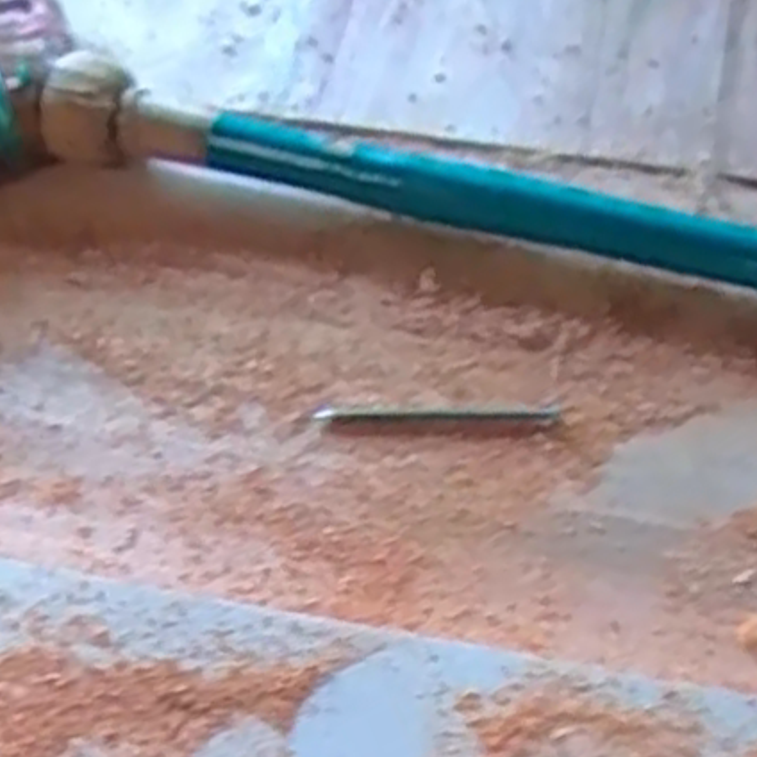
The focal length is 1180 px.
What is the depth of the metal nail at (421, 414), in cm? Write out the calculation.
Edge pixels: (311, 416), (561, 414)
Physical size ~ 10.4 cm
Size in pixels = sqrt((561 - 311)**2 + (416 - 414)**2) = 250 px
Depth = focal length * physical size / size in pixels = 1180 * 10.4 / 250 = 49.1 cm
